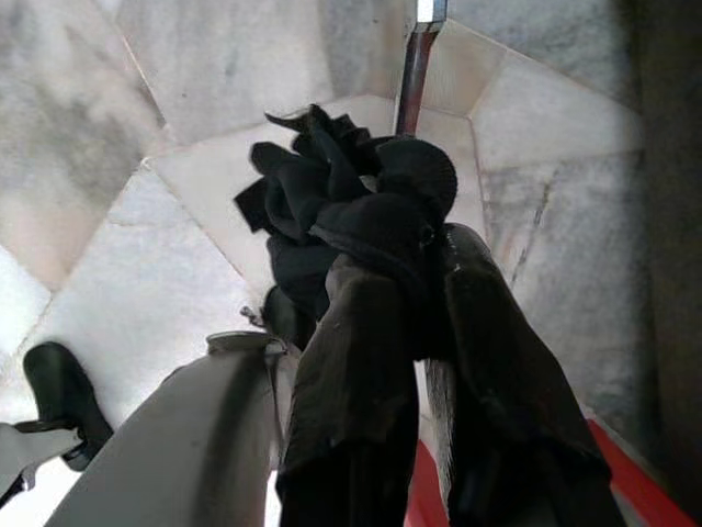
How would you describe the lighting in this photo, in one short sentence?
The lighting is uneven, with a brighter left side and a dark right edge.
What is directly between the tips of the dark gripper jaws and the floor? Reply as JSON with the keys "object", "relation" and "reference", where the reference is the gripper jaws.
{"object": "bunched black cloth", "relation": "at the tips of", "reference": "gripper jaws"}
The spot at 250,132 to the marble floor at 132,164, how far in centimetres? Digits only.
17.6
Distance of the spot at 122,55 from the lens in centimetres? Digits only.
62.6
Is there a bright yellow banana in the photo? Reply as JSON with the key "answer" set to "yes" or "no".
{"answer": "no"}
